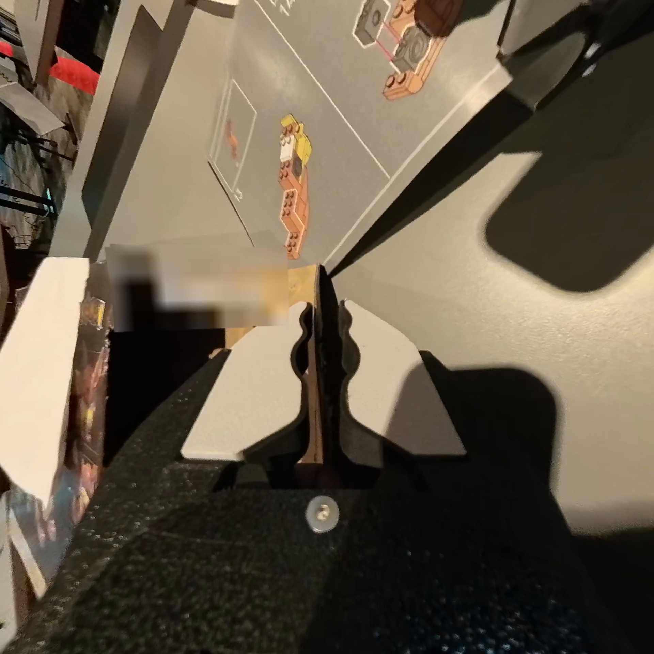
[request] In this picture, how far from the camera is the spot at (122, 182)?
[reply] roughly 32.7 centimetres
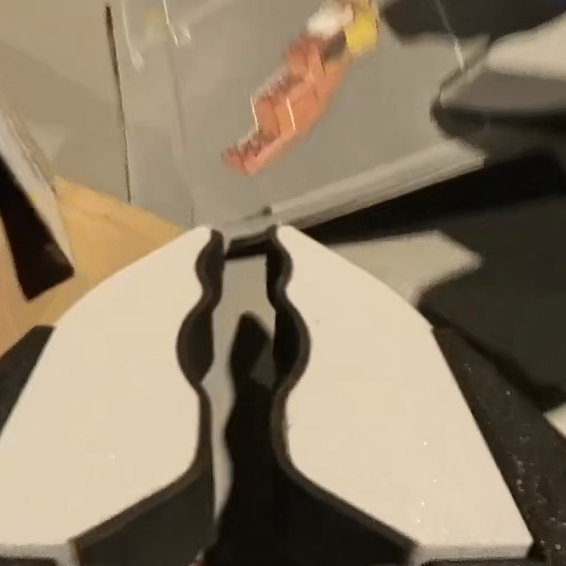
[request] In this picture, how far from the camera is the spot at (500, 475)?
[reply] roughly 7.2 centimetres
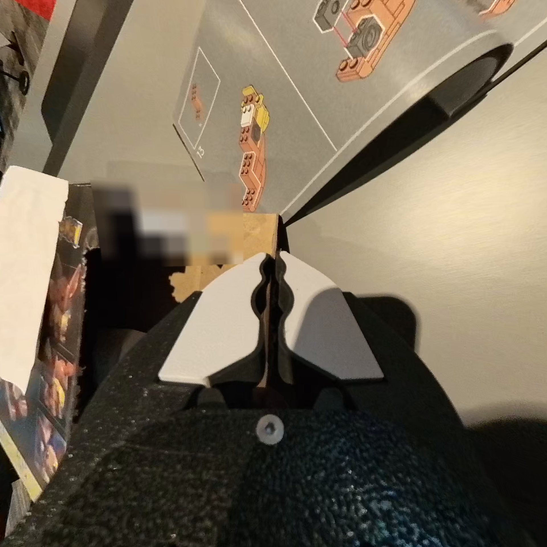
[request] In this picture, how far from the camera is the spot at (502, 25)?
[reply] roughly 9.8 centimetres
